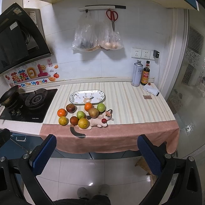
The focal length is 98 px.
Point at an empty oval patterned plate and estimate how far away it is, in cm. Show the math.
Pixel: (87, 97)
Endpoints: (68, 98), (105, 96)
Span in the image = √((105 − 68)² + (98 − 96)²) = 37 px
True span ≈ 28.7 cm
Depth = focal length × true span / span in the image = 98 × 28.7 / 37 = 76.0 cm
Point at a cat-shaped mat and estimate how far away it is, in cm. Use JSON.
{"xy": [96, 122], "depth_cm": 61.0}
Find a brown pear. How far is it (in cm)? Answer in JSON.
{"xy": [93, 113], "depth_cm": 59.9}
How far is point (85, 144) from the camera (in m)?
0.584
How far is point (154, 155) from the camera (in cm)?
7.0
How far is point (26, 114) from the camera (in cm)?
68.2
